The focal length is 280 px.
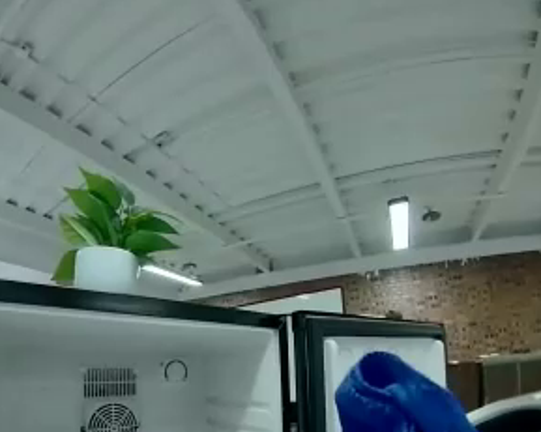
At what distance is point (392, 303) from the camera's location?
3.652 metres

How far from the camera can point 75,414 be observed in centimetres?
30.3

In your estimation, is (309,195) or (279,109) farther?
(309,195)

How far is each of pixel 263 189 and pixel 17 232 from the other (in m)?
2.994

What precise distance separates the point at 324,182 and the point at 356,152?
39.1 cm

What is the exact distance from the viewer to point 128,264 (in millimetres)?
373

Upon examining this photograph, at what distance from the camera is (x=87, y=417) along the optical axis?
31.0 cm

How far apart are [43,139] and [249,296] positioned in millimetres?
3408

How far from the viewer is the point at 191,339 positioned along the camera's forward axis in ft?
1.204

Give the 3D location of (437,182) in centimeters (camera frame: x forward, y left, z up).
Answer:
(285.2, -171.0, 43.4)

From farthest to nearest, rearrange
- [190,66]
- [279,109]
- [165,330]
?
[279,109]
[190,66]
[165,330]

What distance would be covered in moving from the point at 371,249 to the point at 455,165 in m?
1.942

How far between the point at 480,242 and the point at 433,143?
194.1cm

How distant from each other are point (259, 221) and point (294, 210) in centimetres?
49.3

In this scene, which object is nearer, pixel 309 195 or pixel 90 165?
pixel 90 165

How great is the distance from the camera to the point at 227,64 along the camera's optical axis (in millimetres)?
1842

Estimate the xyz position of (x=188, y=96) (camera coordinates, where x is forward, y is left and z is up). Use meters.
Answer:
(2.030, 0.559, 0.865)

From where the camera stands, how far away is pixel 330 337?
38.1 centimetres

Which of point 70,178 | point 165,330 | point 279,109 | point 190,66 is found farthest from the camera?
point 70,178

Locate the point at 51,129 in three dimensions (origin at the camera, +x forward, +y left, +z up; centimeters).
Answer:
(190.4, 159.3, 75.8)

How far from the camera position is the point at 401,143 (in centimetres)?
244.2

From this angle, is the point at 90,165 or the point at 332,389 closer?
the point at 332,389

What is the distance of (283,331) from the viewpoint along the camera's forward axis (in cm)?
40.4
